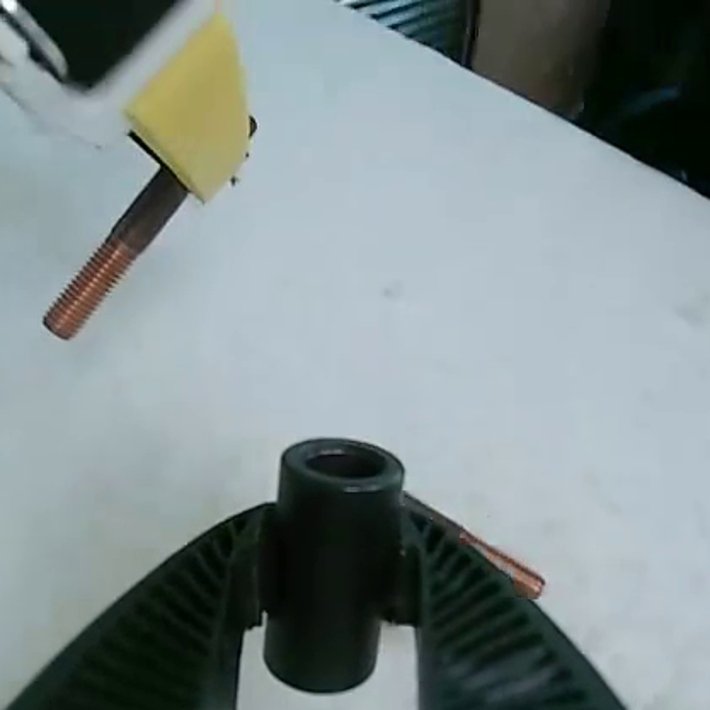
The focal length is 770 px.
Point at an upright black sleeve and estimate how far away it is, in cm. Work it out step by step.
Pixel: (337, 581)
Opposite edges: (328, 692), (337, 438)
Apparent size = sqrt((337 - 328)^2 + (692 - 438)^2) = 254 px
True size: about 4.2 cm
Distance = focal length * true size / apparent size = 770 * 4.2 / 254 = 12.7 cm
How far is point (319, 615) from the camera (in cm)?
12.2
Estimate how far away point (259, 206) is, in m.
0.37
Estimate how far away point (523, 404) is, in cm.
30.8
